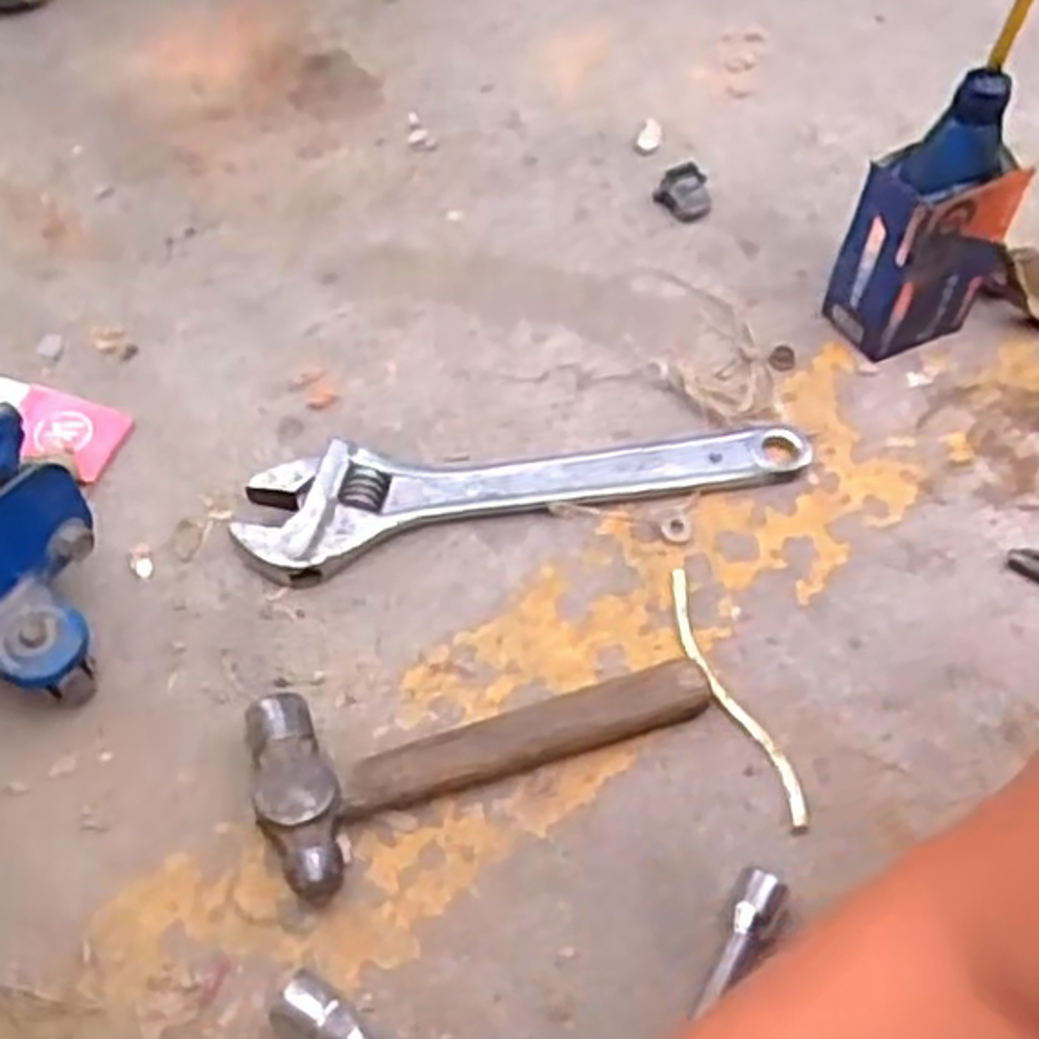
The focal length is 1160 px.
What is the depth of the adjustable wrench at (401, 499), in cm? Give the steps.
Opposite edges: (231, 539), (785, 425)
True span across the line of sight ≈ 35.8 cm
Span in the image = √((785 − 231)² + (539 − 425)²) = 566 px
Depth = focal length × true span ÷ span in the image = 1160 × 35.8 ÷ 566 = 73.4 cm
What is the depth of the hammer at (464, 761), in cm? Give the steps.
Opposite edges: (283, 875), (697, 667)
True span across the line of sight ≈ 25.2 cm
Span in the image = √((697 − 283)² + (875 − 667)²) = 463 px
Depth = focal length × true span ÷ span in the image = 1160 × 25.2 ÷ 463 = 63.1 cm
